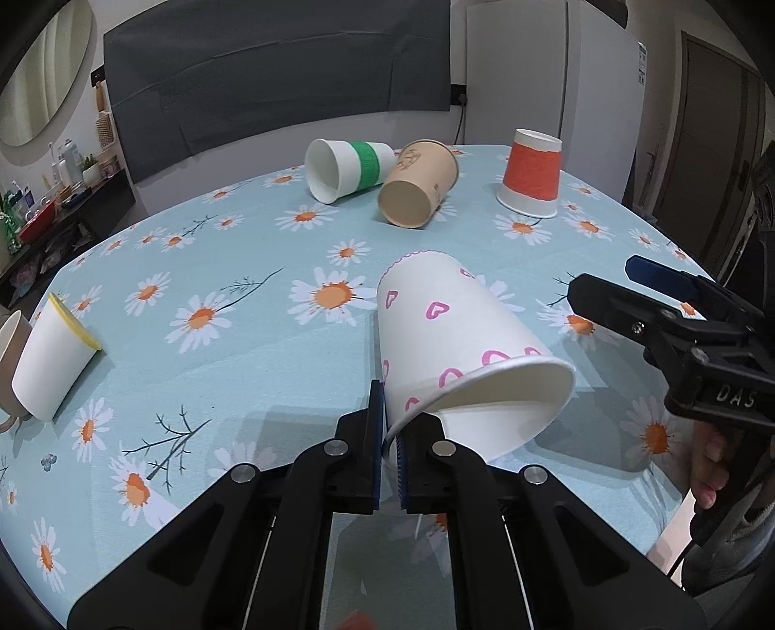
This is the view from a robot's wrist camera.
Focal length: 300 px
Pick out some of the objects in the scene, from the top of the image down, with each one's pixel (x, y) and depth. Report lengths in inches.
1. white green striped cup: [334, 169], 12.2 in
2. brown paper cup: [425, 171], 9.6 in
3. red white paper cup: [530, 187], 10.9 in
4. red white paper cup: [450, 350], 3.5 in

